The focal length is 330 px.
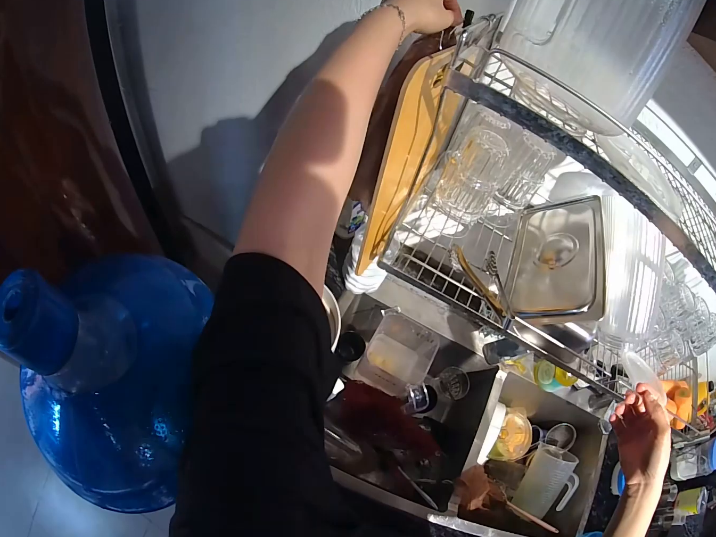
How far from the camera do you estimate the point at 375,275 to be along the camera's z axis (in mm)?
662

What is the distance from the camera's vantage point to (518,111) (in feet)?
0.671

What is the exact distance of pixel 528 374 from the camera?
2.358ft

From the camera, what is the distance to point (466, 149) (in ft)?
1.308

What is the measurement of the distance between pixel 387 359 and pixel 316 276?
0.638 meters

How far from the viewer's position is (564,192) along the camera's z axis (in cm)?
49.9

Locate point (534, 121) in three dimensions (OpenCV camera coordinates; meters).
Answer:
(0.132, -0.113, 0.203)

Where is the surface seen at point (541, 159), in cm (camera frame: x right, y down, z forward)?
(26.9, -16.4, 40.8)

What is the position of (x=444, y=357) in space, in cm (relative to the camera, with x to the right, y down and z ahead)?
(22.9, 23.6, 82.3)

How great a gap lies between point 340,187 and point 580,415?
913mm

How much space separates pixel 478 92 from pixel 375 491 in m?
0.621

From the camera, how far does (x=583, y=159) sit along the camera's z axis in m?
0.202

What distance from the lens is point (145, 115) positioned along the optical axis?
928 millimetres

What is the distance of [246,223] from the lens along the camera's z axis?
18.3 cm

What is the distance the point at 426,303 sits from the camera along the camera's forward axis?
0.745 m

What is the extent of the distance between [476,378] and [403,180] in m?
0.582
